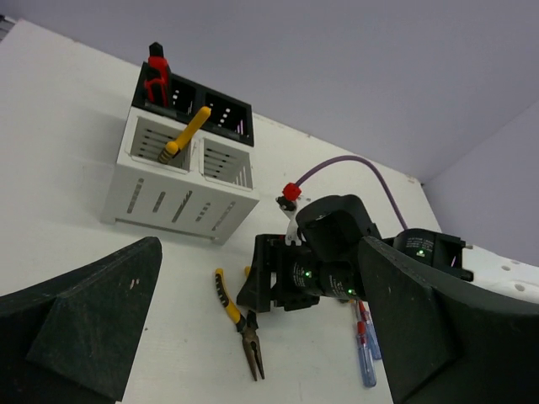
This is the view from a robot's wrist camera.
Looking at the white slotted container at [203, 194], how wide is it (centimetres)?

The white slotted container at [203, 194]: about 18.1 centimetres.

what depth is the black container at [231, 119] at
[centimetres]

Roughly 57.8 centimetres.

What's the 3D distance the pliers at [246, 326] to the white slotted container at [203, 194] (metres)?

My estimate is 0.199 metres.

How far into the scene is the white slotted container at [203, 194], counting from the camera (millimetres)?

Estimated at 427 millimetres.

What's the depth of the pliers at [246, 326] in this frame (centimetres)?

The depth is 46.8 centimetres.

